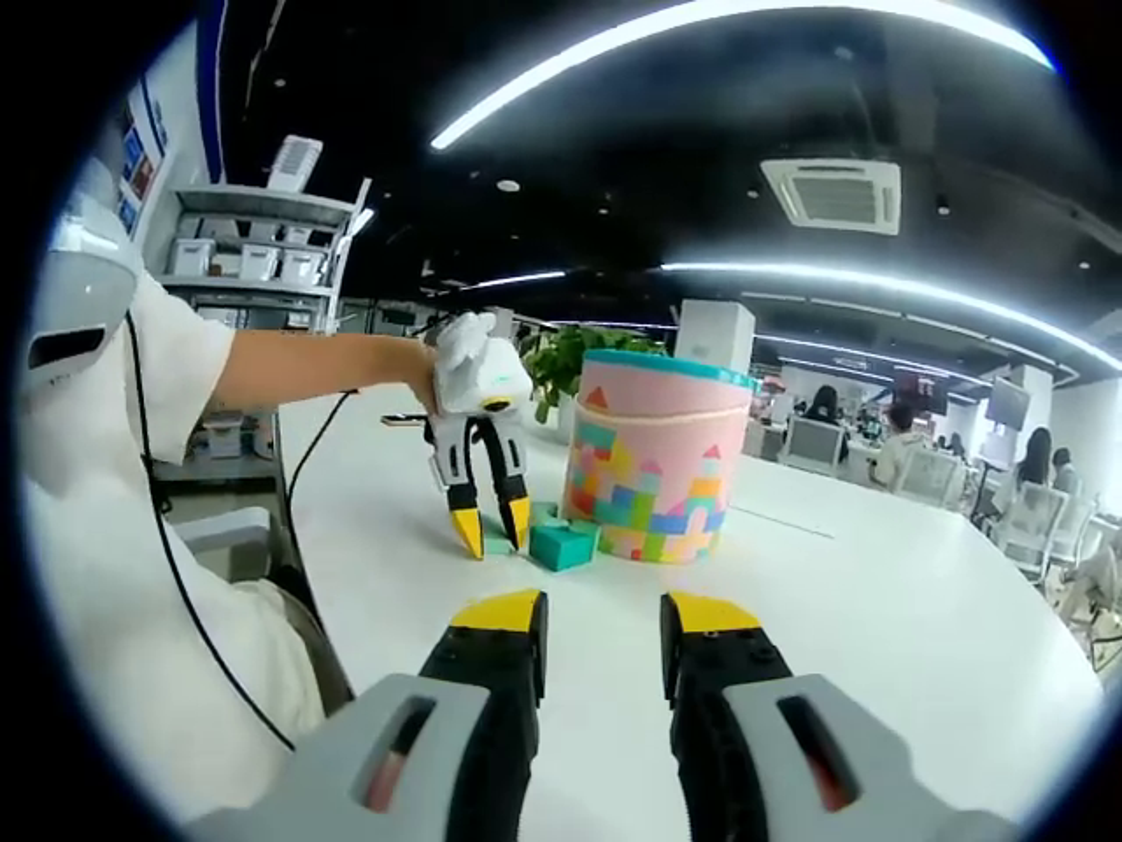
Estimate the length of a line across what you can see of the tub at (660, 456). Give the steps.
Physical span ≈ 17.5 cm
Opposite edges: (571, 443), (733, 473)
Span in the image = √((733 - 571)² + (473 - 443)²) = 165 px
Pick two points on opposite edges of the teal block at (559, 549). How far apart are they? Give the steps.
Physical span ≈ 6.1 cm
Opposite edges: (530, 549), (595, 549)
Span in the image = 595 - 530 = 65 px
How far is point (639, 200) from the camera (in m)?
2.968
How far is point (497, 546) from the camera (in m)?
0.326
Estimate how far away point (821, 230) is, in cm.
249.7
